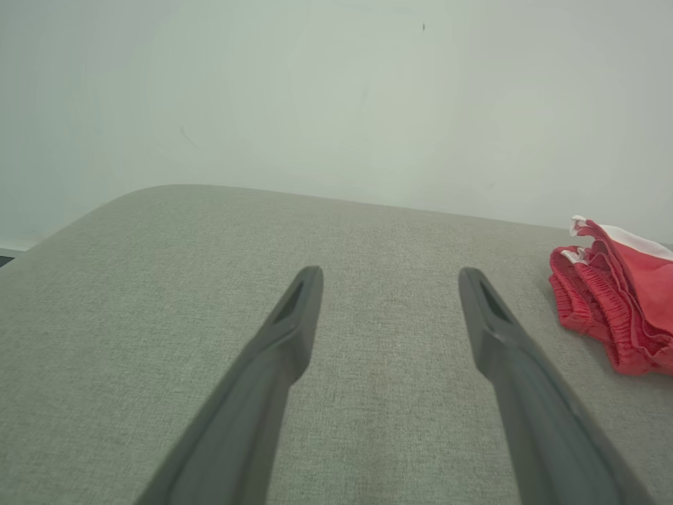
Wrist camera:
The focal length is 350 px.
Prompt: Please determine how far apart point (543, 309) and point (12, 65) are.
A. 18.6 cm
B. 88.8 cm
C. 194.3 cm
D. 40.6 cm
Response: B. 88.8 cm

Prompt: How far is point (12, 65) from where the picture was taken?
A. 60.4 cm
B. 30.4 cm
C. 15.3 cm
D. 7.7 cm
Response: A. 60.4 cm

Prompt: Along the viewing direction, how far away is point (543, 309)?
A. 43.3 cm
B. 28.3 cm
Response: B. 28.3 cm

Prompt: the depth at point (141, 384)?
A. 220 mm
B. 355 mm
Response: A. 220 mm

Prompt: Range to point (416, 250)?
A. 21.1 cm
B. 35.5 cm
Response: B. 35.5 cm

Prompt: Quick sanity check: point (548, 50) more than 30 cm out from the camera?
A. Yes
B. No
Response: A. Yes

